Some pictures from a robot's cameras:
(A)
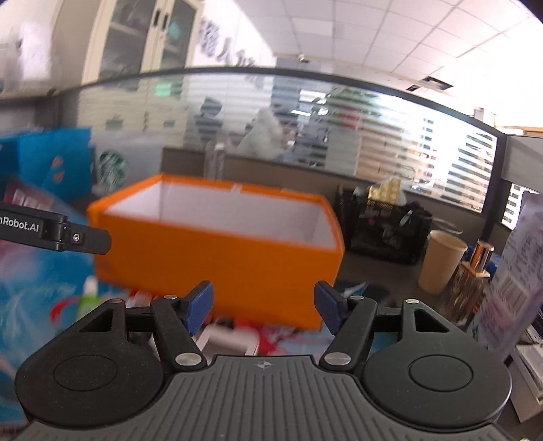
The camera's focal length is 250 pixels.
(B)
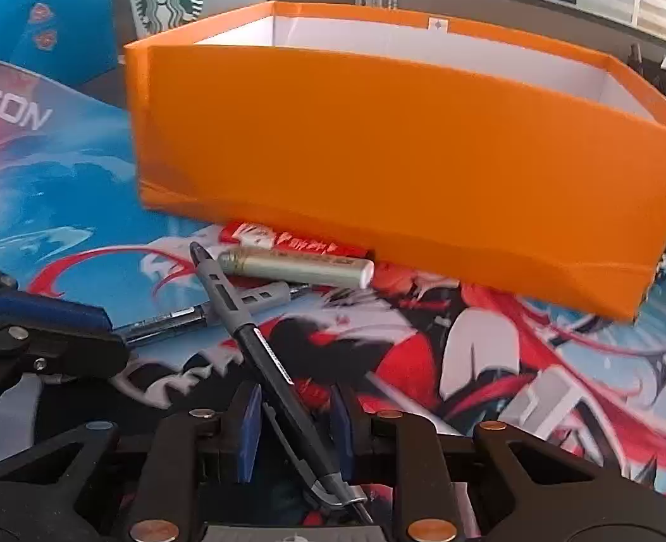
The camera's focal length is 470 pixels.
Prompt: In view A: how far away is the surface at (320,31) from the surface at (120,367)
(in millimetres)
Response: 4133

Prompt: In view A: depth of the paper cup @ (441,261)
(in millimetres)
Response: 332

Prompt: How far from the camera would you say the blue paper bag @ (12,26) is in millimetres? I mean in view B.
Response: 388

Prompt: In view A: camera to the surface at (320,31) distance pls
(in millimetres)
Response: 2859

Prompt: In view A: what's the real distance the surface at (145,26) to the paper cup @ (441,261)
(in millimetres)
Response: 1435

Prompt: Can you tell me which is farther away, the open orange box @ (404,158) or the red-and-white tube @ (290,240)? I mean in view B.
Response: red-and-white tube

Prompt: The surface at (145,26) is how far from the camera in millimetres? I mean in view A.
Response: 850

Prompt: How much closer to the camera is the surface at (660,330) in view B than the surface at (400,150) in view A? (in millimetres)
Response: 272

